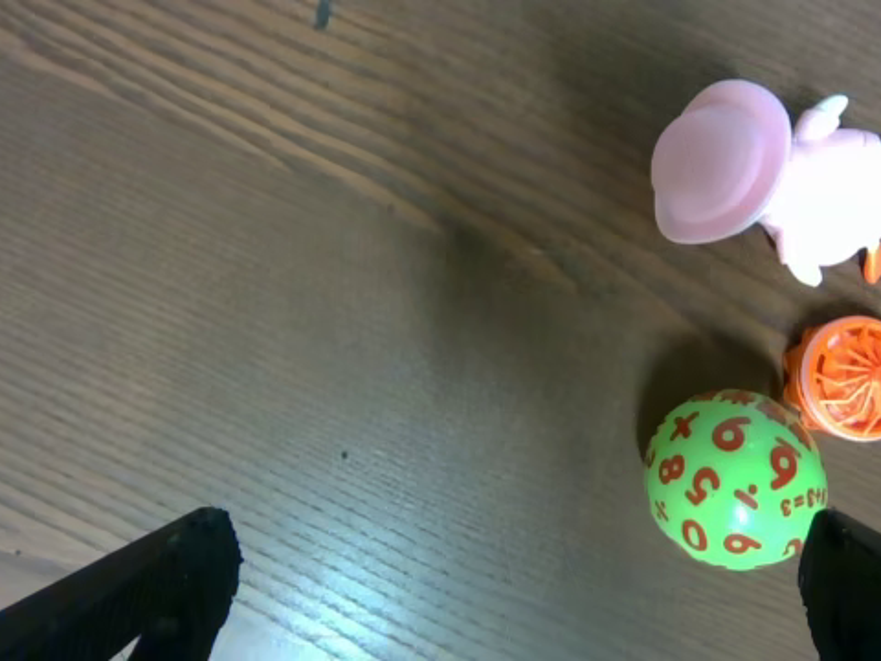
Q1. For the green ball to come early in a sideways sweep across the picture, which side should the sweep start on, left or right?
1: left
2: right
A1. 2: right

Q2. Does the green ball lie within pixel columns 0 to width / 2?
1: no
2: yes
A2. 1: no

